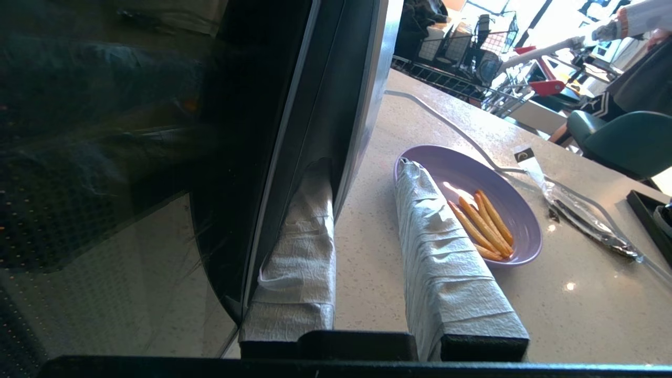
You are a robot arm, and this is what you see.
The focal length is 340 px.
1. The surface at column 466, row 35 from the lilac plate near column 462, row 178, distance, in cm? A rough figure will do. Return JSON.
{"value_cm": 82}
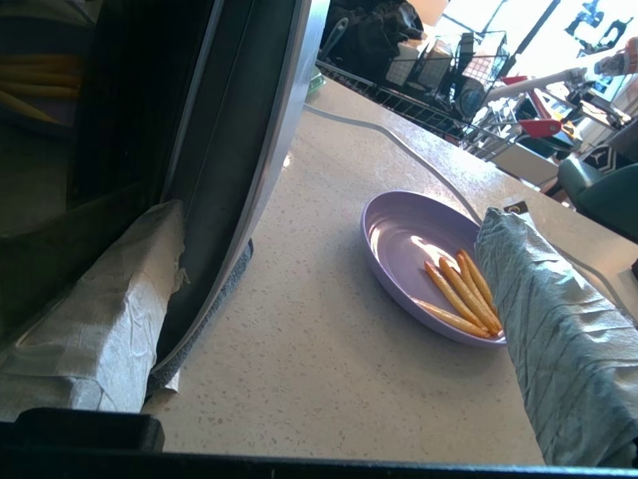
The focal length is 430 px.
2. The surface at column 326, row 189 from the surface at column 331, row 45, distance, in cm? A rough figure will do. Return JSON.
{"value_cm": 80}
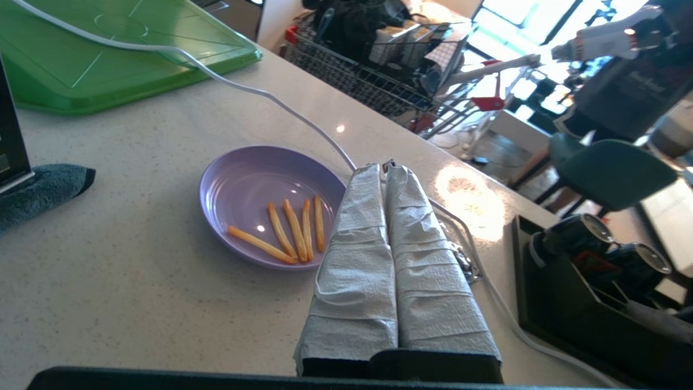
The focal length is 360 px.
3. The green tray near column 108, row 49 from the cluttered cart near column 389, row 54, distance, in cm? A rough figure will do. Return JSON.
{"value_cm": 83}
